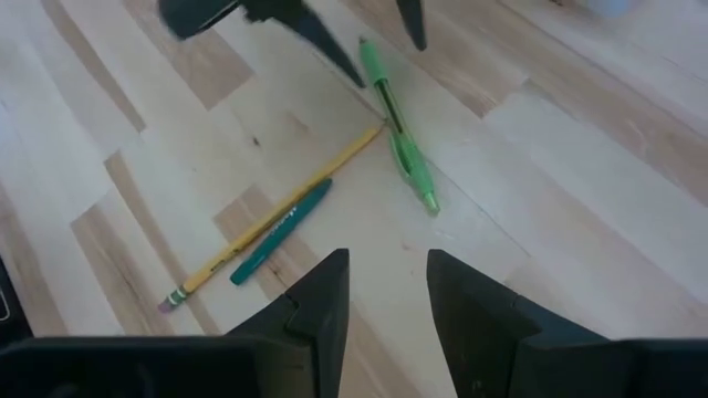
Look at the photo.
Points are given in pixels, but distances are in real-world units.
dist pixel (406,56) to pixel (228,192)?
6.3 inches
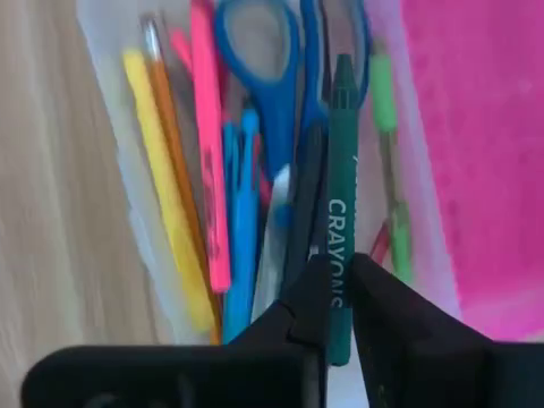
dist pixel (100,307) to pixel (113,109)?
4.0 inches
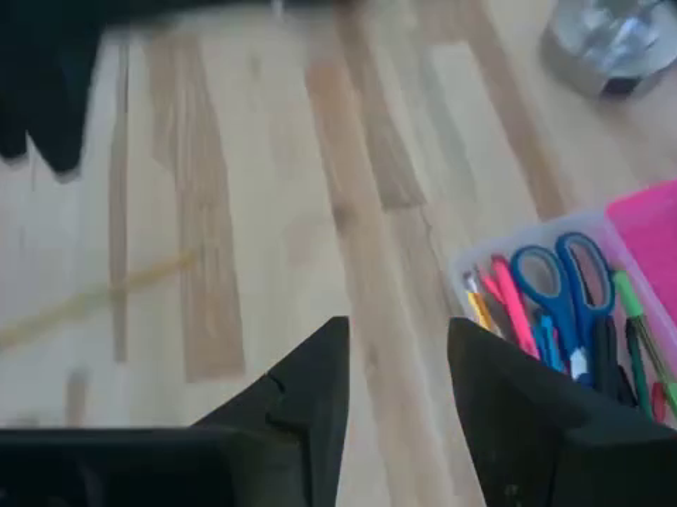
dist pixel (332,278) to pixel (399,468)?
6.0 inches
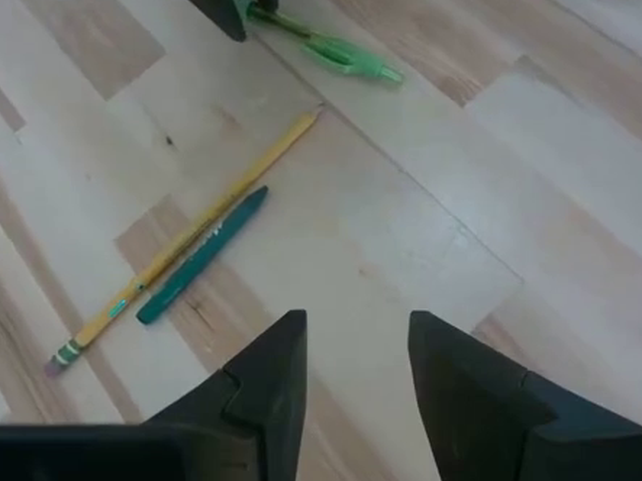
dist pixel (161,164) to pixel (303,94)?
3.4 inches
